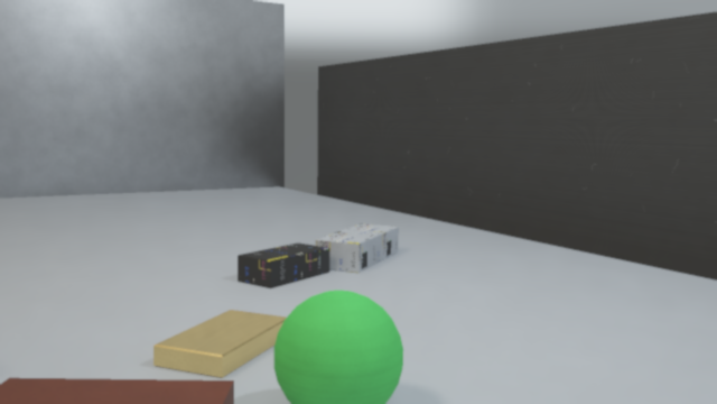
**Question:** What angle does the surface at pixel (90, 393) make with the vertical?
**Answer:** 90°.

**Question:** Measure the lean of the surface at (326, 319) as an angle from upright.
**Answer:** 51°.

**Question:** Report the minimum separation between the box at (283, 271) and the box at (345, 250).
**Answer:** 0.5 centimetres.

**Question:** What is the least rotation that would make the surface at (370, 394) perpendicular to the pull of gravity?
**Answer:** 75°.

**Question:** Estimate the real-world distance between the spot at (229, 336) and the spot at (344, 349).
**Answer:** 12.3 centimetres.

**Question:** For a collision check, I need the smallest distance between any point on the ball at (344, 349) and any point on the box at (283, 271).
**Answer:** 20.7 centimetres.

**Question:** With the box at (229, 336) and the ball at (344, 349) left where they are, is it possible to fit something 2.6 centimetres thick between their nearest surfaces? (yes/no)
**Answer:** Yes.

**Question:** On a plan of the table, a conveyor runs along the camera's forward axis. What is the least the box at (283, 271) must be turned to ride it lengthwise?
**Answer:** 36°.

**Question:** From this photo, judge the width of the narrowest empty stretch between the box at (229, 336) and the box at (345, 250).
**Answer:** 17.8 centimetres.

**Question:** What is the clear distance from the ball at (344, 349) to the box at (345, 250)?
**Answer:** 25.9 centimetres.

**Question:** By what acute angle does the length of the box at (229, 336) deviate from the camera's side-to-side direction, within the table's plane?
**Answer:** 68°.

